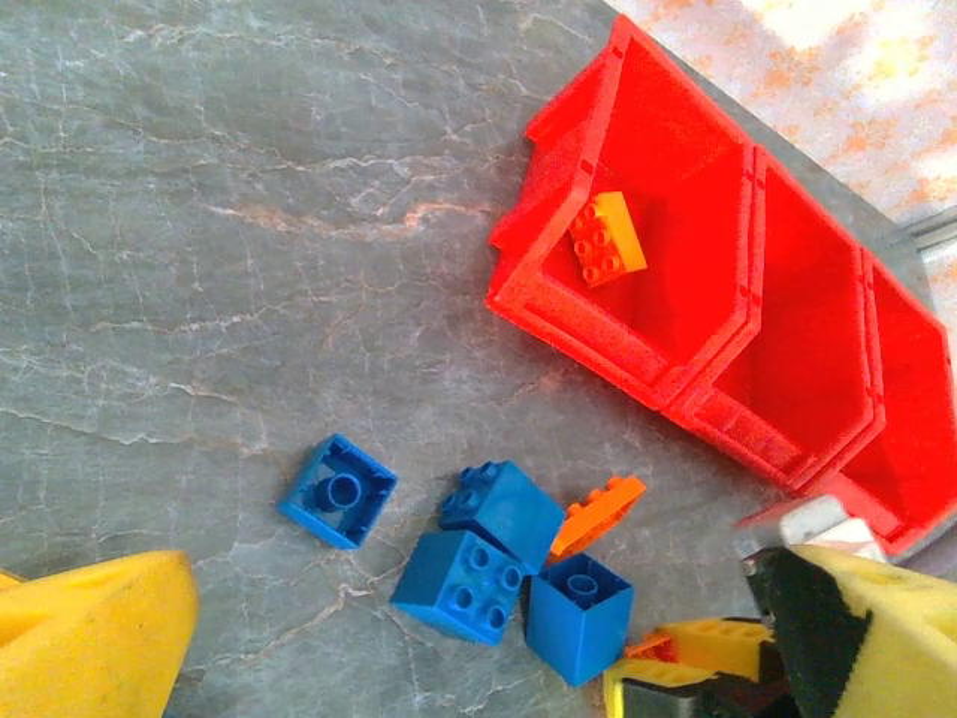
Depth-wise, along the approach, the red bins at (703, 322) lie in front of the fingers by 22.3 cm.
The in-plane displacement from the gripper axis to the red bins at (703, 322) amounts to 11.9 cm to the right and 4.6 cm down.
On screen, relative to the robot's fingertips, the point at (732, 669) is lower.
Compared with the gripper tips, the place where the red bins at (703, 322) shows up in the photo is higher.
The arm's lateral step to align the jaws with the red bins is 11.9 cm to the right.
